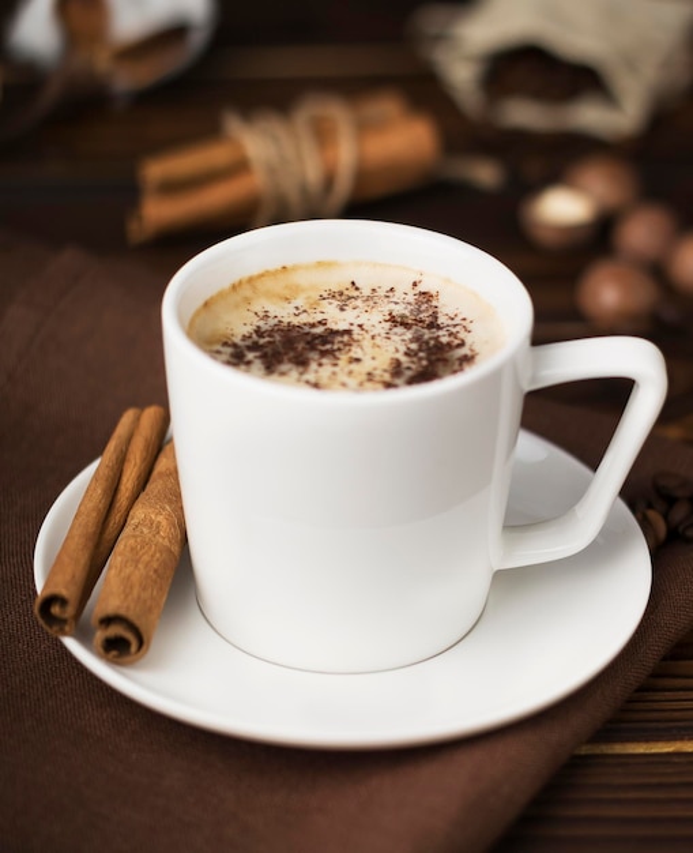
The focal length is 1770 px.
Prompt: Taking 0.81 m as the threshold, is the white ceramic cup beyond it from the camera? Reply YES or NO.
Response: NO.

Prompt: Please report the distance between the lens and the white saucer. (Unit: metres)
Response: 0.390

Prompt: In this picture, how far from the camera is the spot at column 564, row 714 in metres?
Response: 0.390

